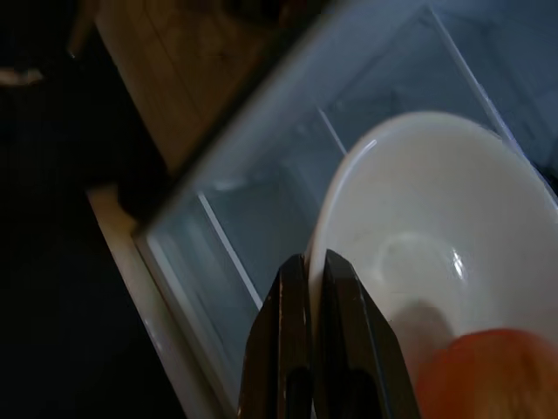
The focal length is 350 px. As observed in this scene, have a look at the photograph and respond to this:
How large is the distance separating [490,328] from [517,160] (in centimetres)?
7.7

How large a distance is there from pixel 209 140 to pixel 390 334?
46.5cm

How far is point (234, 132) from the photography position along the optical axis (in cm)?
47.9

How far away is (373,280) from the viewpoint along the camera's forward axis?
14.2 centimetres

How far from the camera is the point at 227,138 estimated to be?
48.6cm

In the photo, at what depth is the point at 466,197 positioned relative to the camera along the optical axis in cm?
16.2

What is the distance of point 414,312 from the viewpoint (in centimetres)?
14.7

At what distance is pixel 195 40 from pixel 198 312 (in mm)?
748

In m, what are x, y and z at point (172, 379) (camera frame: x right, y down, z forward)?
(-0.206, 0.333, 0.674)

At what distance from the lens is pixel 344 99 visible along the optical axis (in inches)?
22.32

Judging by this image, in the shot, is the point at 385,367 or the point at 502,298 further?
the point at 502,298

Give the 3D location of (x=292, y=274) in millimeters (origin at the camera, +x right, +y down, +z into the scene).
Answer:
(3, 17, 89)

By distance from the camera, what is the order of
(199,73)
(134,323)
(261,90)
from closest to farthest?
(261,90) → (134,323) → (199,73)

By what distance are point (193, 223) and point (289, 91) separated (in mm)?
305

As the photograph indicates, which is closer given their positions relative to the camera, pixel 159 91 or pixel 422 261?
pixel 422 261

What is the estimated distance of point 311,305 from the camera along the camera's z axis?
85 millimetres

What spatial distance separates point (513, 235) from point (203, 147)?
0.43 metres

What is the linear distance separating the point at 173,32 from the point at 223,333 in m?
0.80

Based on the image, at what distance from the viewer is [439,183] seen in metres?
0.16

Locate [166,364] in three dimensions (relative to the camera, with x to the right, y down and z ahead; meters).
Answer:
(-0.218, 0.306, 0.679)

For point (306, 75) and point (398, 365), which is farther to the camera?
point (306, 75)

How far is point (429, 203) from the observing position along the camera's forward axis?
15.9cm

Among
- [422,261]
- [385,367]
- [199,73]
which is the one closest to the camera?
[385,367]
